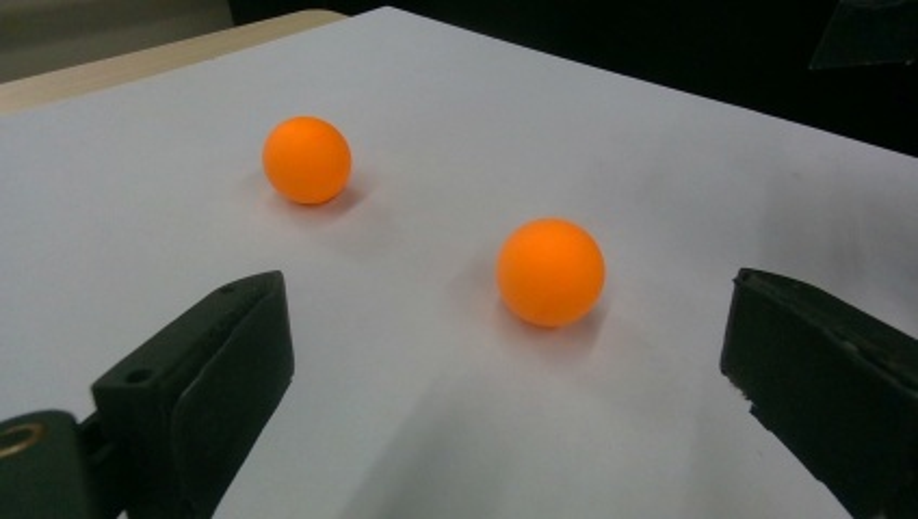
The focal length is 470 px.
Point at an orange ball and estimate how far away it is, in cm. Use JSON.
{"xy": [548, 260], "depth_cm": 16.0}
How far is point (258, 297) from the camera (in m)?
0.076
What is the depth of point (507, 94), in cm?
34.6
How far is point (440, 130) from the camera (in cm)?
29.4
